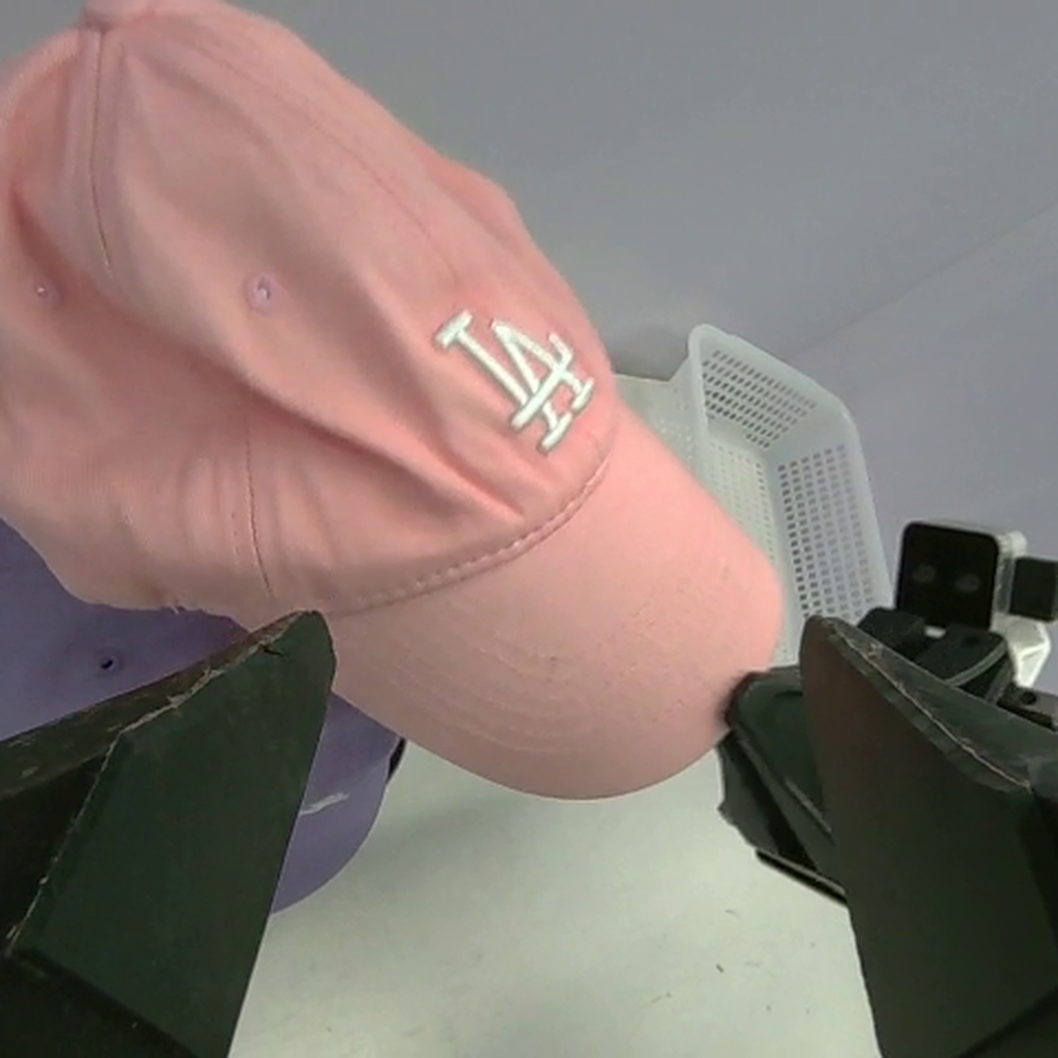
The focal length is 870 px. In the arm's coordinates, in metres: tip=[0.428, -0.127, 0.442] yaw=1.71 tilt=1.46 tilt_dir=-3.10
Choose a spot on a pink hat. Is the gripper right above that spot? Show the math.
Pink hat: pixel (245, 351)
Where the gripper would land: (31, 904)
Gap right in the image: about -0.052 m (as if seen from straight overhead; perspective puts the point's pixel right of the landing spot)
Gap up in the image: about 0.069 m
Image right, in the arm's axes = (cos(yaw), sin(yaw)) = (cos(1.71), sin(1.71)) = (-0.139, 0.990)
Image up, in the arm's axes = (-sin(yaw), cos(yaw)) = (-0.990, -0.139)
Move = gap right * image right + gap up * image up = -0.052 * (-0.139, 0.990) + 0.069 * (-0.990, -0.139) = (-0.061, -0.061) m
New position = tip + move = (0.428, -0.127) + (-0.061, -0.061) = (0.367, -0.188) m
Distance to move = sqrt((-0.061)^2 + (-0.061)^2) = 0.086 m
Lined up (within 0.02 m)? 0.086 >= 0.02, so no
